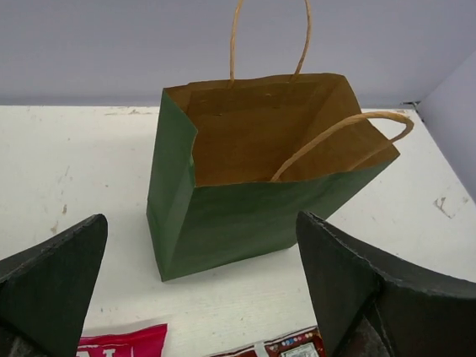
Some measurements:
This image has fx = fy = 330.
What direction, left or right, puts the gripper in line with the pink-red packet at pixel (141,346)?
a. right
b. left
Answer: b.
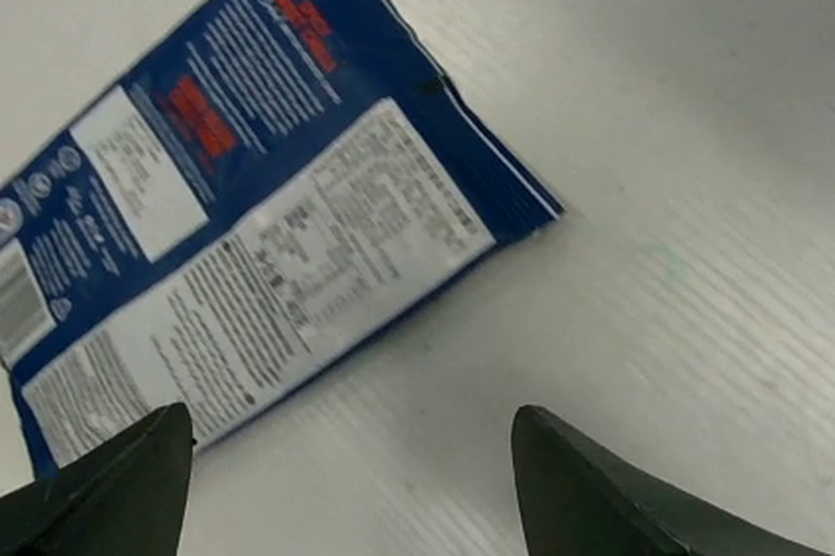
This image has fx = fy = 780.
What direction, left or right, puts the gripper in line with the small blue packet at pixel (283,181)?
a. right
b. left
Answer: b.
